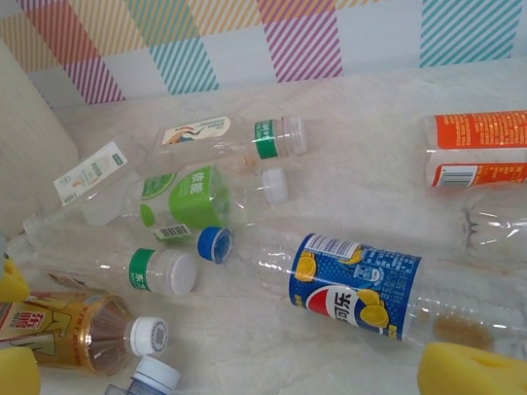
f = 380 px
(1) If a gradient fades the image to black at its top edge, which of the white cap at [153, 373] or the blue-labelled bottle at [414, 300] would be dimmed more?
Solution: the blue-labelled bottle
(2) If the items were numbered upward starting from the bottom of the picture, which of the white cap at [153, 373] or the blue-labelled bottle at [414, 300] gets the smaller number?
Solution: the white cap
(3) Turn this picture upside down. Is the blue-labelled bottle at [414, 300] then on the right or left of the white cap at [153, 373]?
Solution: left
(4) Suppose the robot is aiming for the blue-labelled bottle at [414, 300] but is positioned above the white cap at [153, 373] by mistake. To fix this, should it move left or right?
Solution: right
